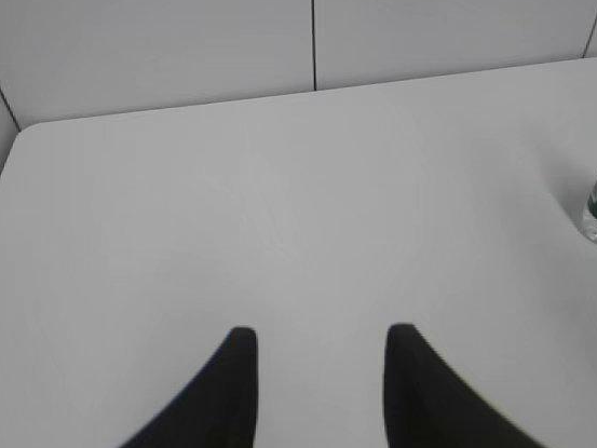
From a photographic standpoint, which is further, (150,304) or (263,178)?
(263,178)

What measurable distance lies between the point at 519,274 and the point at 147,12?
0.510m

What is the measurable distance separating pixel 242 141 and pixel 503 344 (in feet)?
1.287

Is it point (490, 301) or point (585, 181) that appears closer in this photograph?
point (490, 301)

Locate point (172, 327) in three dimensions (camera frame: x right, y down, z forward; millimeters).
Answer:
(-113, 93, 482)

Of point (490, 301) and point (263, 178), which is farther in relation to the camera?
point (263, 178)

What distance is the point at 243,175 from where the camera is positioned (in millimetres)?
626

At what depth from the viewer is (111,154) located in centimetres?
67.4

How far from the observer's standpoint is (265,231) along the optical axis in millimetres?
558

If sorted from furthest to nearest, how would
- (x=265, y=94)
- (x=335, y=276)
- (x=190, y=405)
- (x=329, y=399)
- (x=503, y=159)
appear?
(x=265, y=94) → (x=503, y=159) → (x=335, y=276) → (x=329, y=399) → (x=190, y=405)

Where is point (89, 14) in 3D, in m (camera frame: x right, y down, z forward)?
(-0.248, -0.249, 0.633)

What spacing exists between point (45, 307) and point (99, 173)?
0.197 m

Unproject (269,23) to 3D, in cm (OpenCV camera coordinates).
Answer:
(-3.6, -25.2, 66.1)

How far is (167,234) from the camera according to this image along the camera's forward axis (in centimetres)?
56.5

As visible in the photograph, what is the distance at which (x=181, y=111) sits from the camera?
0.733 metres

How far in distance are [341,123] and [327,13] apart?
13.7 cm

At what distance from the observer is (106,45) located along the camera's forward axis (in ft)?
2.171

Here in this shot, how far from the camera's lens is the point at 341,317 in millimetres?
475

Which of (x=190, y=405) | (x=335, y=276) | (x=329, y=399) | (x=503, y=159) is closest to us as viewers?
(x=190, y=405)

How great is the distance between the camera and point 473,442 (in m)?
0.075

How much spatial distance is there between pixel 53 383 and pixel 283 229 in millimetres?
250

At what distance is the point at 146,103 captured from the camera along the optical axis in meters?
0.722

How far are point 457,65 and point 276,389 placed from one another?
51.7 centimetres
